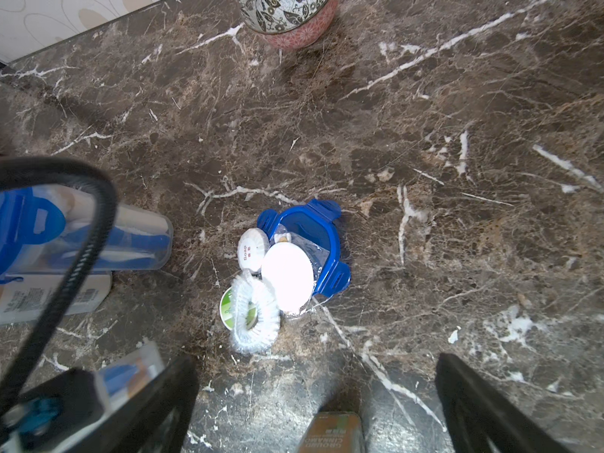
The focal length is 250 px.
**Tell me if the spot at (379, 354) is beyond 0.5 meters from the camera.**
Nope.

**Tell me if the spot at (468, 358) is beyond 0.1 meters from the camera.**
Yep.

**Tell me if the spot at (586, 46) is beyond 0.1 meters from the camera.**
Yep.

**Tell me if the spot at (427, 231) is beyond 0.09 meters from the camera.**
Yep.

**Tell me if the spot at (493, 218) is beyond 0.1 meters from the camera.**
Yep.

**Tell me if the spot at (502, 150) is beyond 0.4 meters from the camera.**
Nope.

